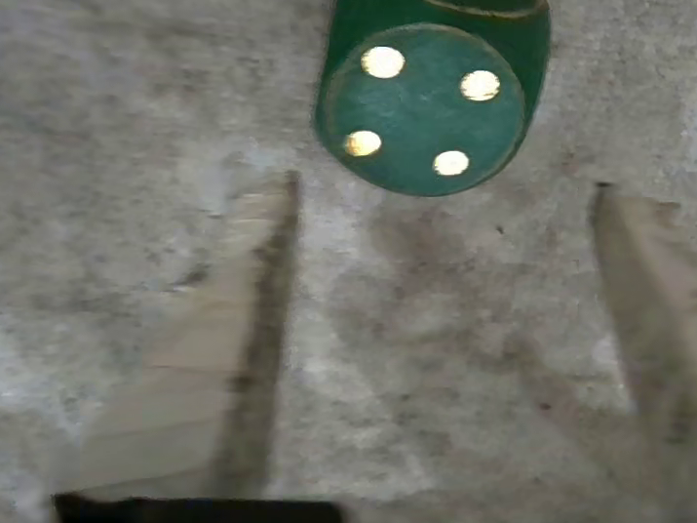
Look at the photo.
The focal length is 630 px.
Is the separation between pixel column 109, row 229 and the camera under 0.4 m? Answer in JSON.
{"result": true}
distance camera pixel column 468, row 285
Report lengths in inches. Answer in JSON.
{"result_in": 9.9}
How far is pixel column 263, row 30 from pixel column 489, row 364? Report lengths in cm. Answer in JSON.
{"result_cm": 17.5}
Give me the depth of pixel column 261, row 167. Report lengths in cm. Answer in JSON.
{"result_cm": 22.2}
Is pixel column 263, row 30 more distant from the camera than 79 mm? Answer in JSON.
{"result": true}
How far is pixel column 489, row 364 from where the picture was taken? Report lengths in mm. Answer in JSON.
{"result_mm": 283}
